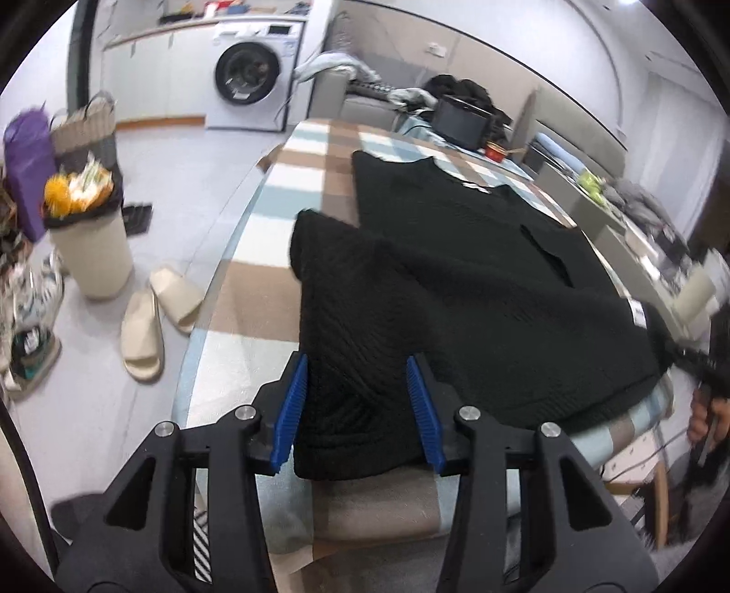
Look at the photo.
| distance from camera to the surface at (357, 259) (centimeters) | 19.0 |
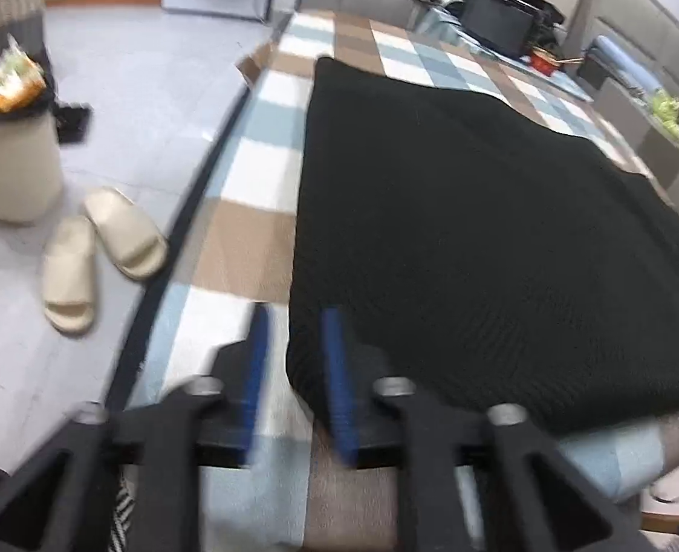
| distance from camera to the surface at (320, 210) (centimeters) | 21.1 |
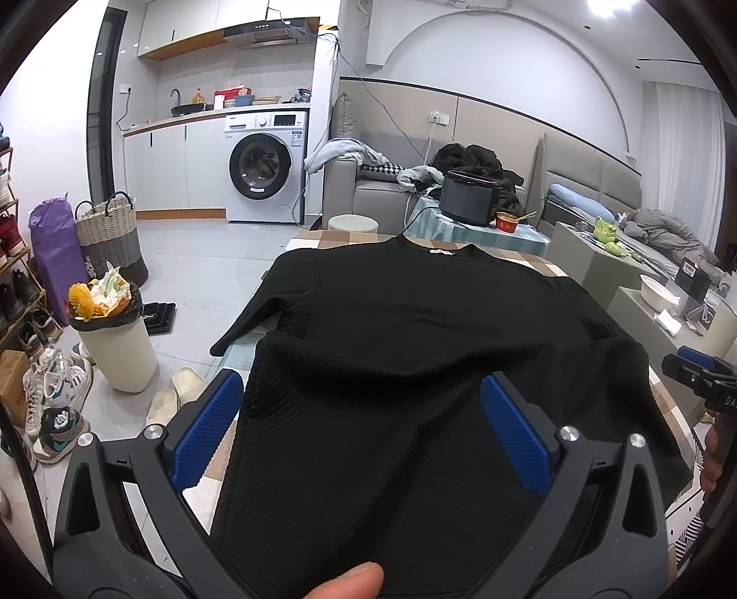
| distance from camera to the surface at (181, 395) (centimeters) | 78.9 |
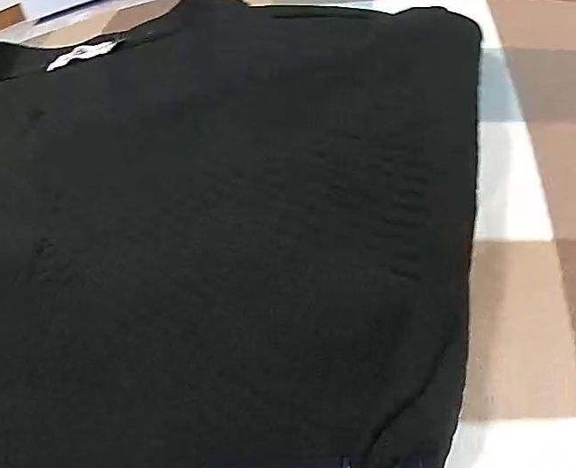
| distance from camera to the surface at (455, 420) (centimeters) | 13.3 |
